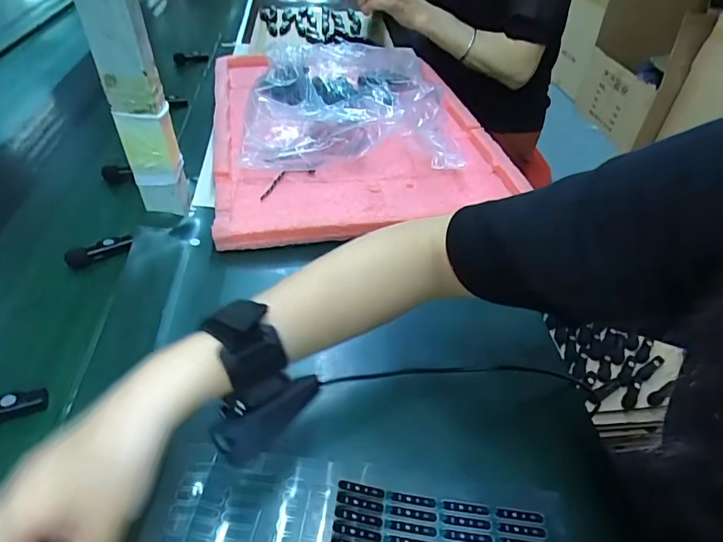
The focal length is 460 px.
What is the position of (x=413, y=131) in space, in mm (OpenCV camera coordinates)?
(71, -190, 621)

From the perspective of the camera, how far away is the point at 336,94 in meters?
0.70

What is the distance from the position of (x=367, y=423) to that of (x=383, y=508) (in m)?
0.06

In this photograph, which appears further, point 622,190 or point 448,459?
point 448,459

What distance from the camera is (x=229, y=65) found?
2.689ft

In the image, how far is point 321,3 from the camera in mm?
1267

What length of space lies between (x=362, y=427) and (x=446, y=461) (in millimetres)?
67

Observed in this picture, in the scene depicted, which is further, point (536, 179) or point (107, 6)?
point (536, 179)

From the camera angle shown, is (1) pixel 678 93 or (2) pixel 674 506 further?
(1) pixel 678 93

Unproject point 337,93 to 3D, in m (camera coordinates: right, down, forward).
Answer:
(-0.037, -0.273, 0.703)

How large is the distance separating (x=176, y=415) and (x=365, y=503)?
14.8 centimetres

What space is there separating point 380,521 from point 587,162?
2.39m

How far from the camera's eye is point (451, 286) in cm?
31.7

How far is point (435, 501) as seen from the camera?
315 millimetres

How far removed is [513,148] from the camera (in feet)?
3.32

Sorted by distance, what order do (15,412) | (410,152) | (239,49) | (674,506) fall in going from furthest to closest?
1. (239,49)
2. (410,152)
3. (15,412)
4. (674,506)

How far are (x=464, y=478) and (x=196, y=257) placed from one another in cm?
33.7

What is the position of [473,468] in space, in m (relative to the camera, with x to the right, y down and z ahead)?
(0.083, 0.146, 0.338)

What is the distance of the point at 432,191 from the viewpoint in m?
0.56

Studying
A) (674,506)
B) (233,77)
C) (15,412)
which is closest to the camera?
(674,506)

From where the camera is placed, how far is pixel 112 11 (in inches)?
14.54

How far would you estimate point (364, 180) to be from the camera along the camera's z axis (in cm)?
58.1

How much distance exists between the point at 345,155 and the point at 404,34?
513mm
